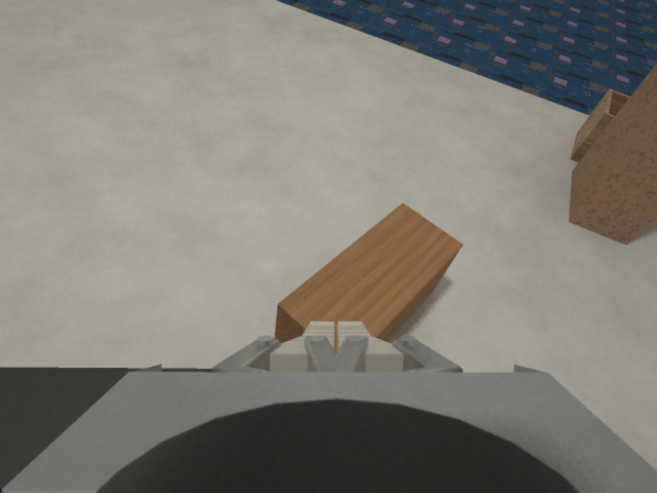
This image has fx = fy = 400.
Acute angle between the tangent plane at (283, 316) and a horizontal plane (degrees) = 89
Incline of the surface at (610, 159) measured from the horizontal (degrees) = 90
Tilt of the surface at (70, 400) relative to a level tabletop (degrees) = 0
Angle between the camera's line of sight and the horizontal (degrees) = 50
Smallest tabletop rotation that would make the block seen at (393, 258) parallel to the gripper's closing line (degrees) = 48
